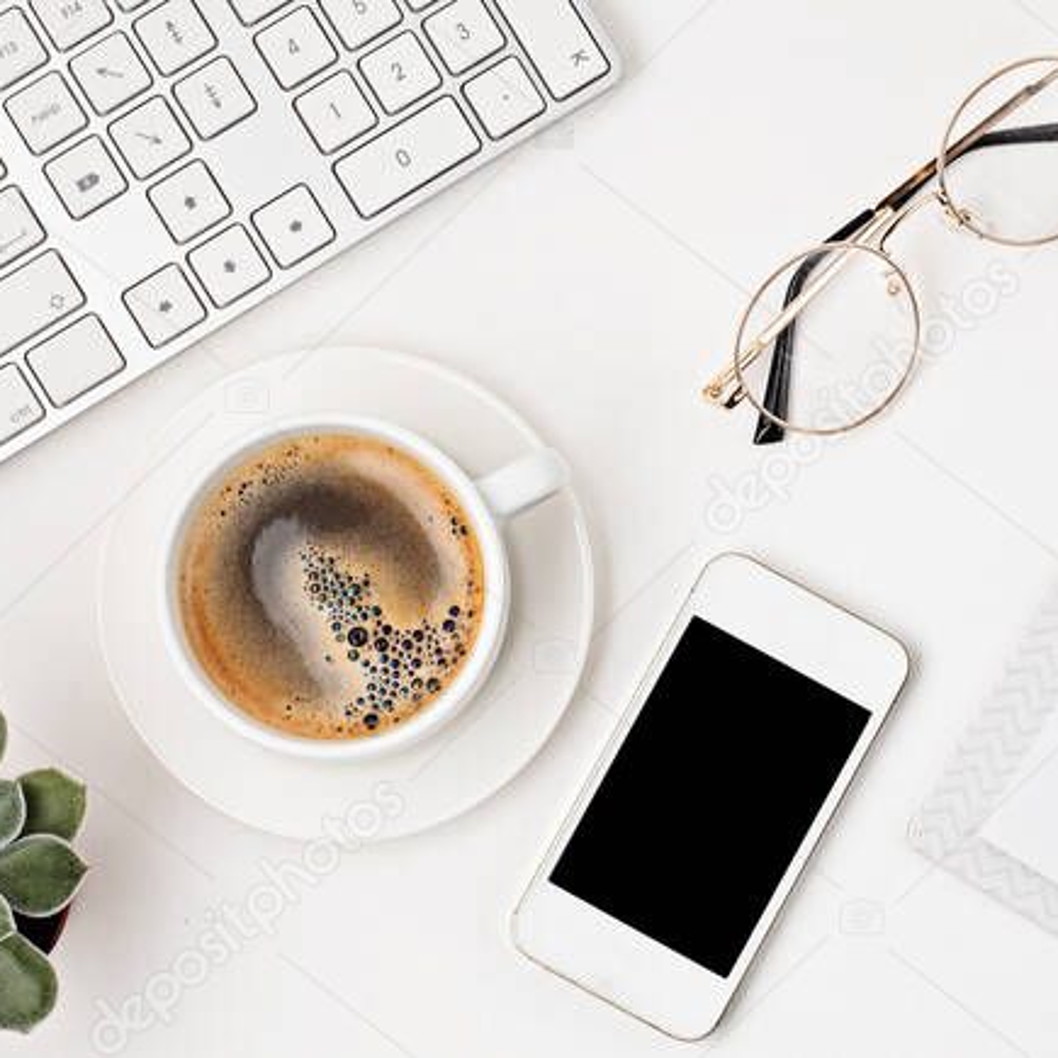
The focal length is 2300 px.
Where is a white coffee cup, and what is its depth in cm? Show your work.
Location: (485, 526)
Edge pixels: (176, 650), (563, 487)
Span in pixels = √((563 − 176)² + (650 − 487)²) = 420 px
True span ≈ 10.3 cm
Depth = focal length × true span / span in pixels = 2300 × 10.3 / 420 = 56.4 cm
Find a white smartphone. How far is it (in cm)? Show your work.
Location: (708, 796)
Edge pixels: (599, 993), (818, 601)
Span in pixels = √((818 − 599)² + (993 − 601)²) = 449 px
True span ≈ 12.0 cm
Depth = focal length × true span / span in pixels = 2300 × 12.0 / 449 = 61.5 cm
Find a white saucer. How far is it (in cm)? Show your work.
Location: (434, 757)
Edge pixels: (290, 833), (424, 363)
Span in pixels = √((424 − 290)² + (833 − 363)²) = 489 px
True span ≈ 12.7 cm
Depth = focal length × true span / span in pixels = 2300 × 12.7 / 489 = 59.7 cm
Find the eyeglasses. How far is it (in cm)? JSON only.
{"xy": [871, 302], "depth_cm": 61.3}
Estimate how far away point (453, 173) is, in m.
0.593
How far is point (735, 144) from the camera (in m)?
0.611
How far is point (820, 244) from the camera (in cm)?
60.9
